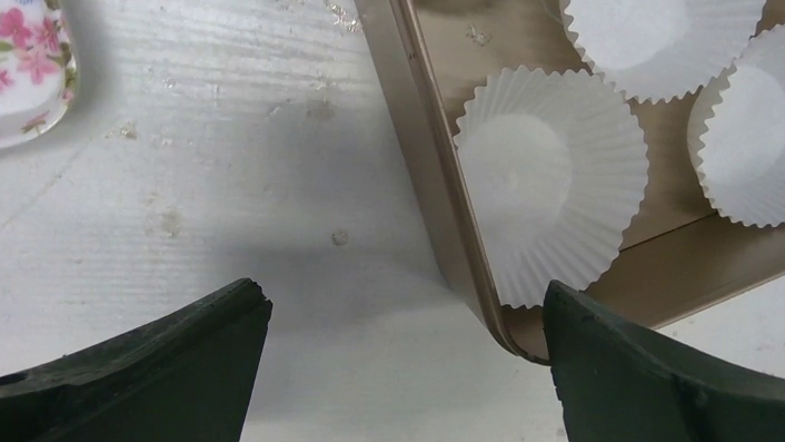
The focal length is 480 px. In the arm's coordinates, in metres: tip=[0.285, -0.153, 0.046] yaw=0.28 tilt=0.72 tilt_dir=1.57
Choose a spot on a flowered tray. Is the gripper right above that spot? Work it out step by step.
Flowered tray: pixel (11, 65)
Where the gripper would land: (381, 258)
Error right in the picture ≈ -0.112 m
Error up in the picture ≈ 0.067 m
Picture right, in the arm's axes = (cos(yaw), sin(yaw)) = (cos(0.28), sin(0.28)) = (0.961, 0.276)
Picture up, in the arm's axes = (-sin(yaw), cos(yaw)) = (-0.276, 0.961)
Move = error right × picture right + error up × picture up = -0.112 × (0.961, 0.276) + 0.067 × (-0.276, 0.961) = (-0.126, 0.033) m
Target = tip + move = (0.285, -0.153) + (-0.126, 0.033) = (0.159, -0.120) m
Distance to move = √((-0.126)² + 0.033²) = 0.130 m
Lined up (within 0.02 m)? 0.130 ≥ 0.02, so no
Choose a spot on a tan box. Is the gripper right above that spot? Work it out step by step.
Tan box: pixel (692, 259)
Where the gripper would land: (381, 258)
Error right in the picture ≈ 0.114 m
Error up in the picture ≈ 0.001 m
Picture right, in the arm's axes = (cos(yaw), sin(yaw)) = (cos(0.28), sin(0.28)) = (0.961, 0.276)
Picture up, in the arm's axes = (-sin(yaw), cos(yaw)) = (-0.276, 0.961)
Move = error right × picture right + error up × picture up = 0.114 × (0.961, 0.276) + 0.001 × (-0.276, 0.961) = (0.109, 0.032) m
Target = tip + move = (0.285, -0.153) + (0.109, 0.032) = (0.394, -0.121) m
Distance to move = √(0.109² + 0.032²) = 0.114 m
Lined up (within 0.02 m)? 0.114 ≥ 0.02, so no
